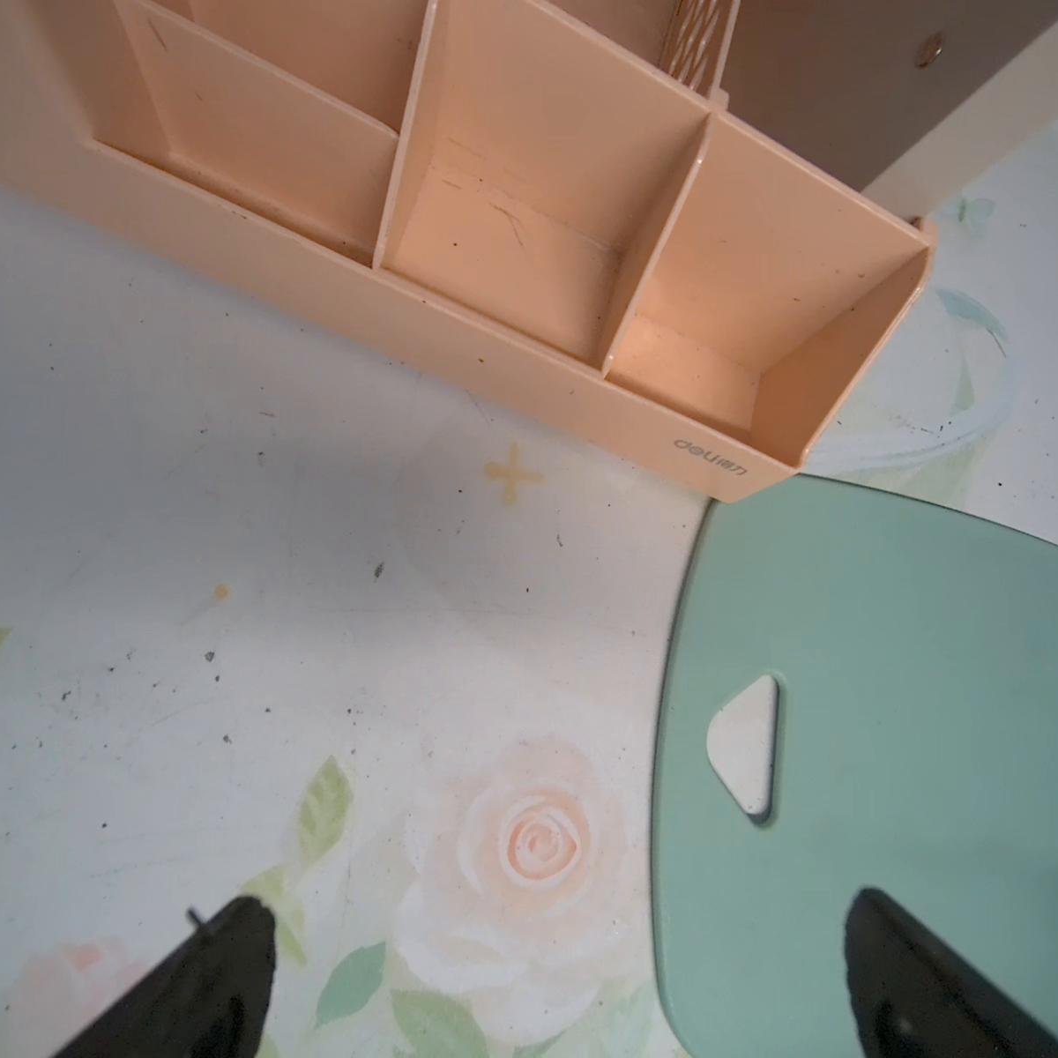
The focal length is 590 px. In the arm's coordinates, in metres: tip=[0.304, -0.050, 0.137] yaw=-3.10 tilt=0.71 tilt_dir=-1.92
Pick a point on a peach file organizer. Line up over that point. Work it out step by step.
Peach file organizer: at (484, 182)
Spot straight below the gripper: (450, 763)
Offset right in the picture ~ 0.000 m
Offset up in the picture ~ 0.193 m
Picture right, in the arm's axes = (cos(yaw), sin(yaw)) = (cos(-3.10), sin(-3.10)) = (-0.999, -0.042)
Picture up, in the arm's axes = (-sin(yaw), cos(yaw)) = (0.042, -0.999)
Move = offset right * picture right + offset up * picture up = 0.000 * (-0.999, -0.042) + 0.193 * (0.042, -0.999) = (0.008, -0.193) m
Goal = tip + move = (0.304, -0.050) + (0.008, -0.193) = (0.312, -0.243) m
Length of the move = sqrt(0.008**2 + (-0.193)**2) = 0.193 m
Lined up before moving (within 0.02 m)? 0.193 >= 0.02, so no
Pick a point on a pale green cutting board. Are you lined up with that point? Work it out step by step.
Pale green cutting board: at (972, 659)
Spot straight below the gripper: (450, 763)
Offset right in the picture ~ 0.258 m
Offset up in the picture ~ 0.035 m
Picture right, in the arm's axes = (cos(yaw), sin(yaw)) = (cos(-3.10), sin(-3.10)) = (-0.999, -0.042)
Picture up, in the arm's axes = (-sin(yaw), cos(yaw)) = (0.042, -0.999)
Move = offset right * picture right + offset up * picture up = 0.258 * (-0.999, -0.042) + 0.035 * (0.042, -0.999) = (-0.256, -0.046) m
Goal = tip + move = (0.304, -0.050) + (-0.256, -0.046) = (0.048, -0.096) m
Length of the move = sqrt((-0.256)**2 + (-0.046)**2) = 0.260 m
Lined up (within 0.02 m)? 0.260 >= 0.02, so no
